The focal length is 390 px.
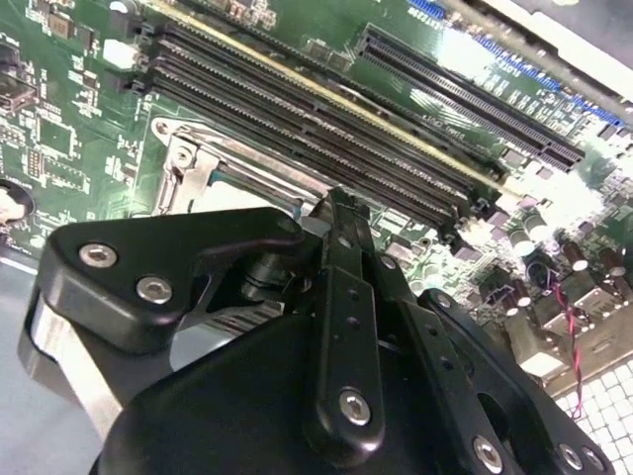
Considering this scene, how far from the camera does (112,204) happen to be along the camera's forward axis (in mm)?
194

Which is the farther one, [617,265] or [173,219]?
[617,265]

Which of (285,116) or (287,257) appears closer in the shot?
(287,257)

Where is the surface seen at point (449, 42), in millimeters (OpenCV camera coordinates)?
(45, -65, 131)

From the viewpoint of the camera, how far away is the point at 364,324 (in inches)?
3.28

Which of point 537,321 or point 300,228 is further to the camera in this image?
point 537,321

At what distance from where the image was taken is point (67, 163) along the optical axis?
0.183 metres

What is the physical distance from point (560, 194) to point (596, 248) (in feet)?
0.117

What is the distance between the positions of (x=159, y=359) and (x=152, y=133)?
0.125 meters

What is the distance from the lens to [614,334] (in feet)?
0.546

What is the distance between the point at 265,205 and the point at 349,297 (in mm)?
91

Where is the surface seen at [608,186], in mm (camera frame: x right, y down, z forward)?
(117, -20, 154)

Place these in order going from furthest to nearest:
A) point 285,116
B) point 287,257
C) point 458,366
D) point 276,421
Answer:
1. point 285,116
2. point 287,257
3. point 458,366
4. point 276,421

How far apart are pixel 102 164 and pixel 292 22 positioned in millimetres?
109

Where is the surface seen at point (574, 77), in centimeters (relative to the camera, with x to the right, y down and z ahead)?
(4.7, -2.8, 7.0)

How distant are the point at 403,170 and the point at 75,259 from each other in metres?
0.124

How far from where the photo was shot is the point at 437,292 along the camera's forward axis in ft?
0.398

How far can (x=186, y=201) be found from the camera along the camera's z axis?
178 millimetres

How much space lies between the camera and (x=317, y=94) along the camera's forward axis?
146 mm

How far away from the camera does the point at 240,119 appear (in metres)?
0.154

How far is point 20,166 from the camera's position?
7.39 inches

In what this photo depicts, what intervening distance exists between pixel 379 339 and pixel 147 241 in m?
0.059

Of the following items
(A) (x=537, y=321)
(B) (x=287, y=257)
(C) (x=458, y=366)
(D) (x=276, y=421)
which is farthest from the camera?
(A) (x=537, y=321)
